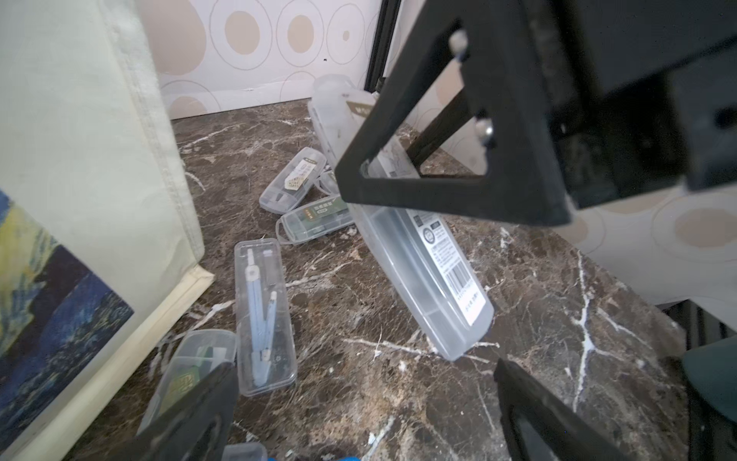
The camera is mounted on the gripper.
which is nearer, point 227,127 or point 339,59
point 227,127

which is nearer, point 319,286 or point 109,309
point 109,309

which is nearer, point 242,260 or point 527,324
point 242,260

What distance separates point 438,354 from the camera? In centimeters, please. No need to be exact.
26

